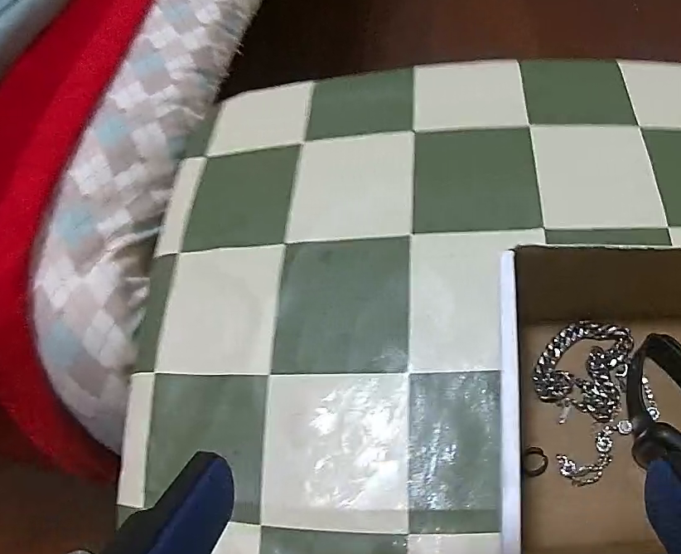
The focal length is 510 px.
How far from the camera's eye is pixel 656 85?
28.6 centimetres

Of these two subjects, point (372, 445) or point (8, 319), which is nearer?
point (372, 445)

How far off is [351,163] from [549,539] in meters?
0.238

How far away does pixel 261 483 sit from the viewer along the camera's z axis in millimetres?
237

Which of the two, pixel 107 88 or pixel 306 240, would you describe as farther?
pixel 107 88

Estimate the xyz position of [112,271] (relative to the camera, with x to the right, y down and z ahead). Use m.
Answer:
(-0.160, -0.006, 0.329)

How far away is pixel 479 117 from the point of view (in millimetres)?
305

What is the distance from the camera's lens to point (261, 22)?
1164mm

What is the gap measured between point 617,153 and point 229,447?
27.8 cm

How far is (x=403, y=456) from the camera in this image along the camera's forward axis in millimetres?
226

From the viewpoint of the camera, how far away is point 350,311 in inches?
10.49

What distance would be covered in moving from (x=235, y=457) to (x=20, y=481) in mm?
820

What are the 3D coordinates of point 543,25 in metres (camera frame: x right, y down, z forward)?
(0.414, -0.556, 0.942)

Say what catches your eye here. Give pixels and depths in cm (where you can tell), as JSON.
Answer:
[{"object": "silver chain", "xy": [577, 376]}, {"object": "small dark ring", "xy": [536, 463]}, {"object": "open cardboard box", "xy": [509, 409], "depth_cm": 15.8}]

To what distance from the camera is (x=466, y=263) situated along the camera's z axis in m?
0.262

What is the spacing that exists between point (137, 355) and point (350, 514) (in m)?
0.159

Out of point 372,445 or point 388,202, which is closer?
point 372,445

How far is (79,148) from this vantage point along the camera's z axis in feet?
1.175
